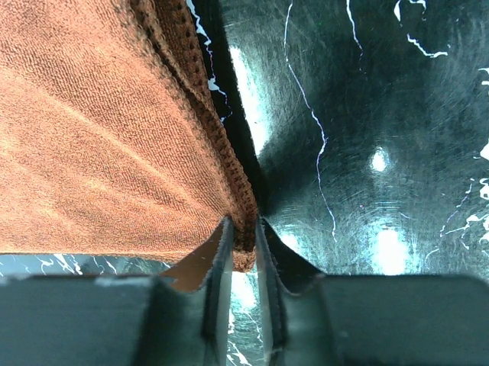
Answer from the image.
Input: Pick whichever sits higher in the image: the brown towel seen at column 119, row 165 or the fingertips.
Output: the brown towel seen at column 119, row 165
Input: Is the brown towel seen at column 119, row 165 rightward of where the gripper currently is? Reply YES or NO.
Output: NO
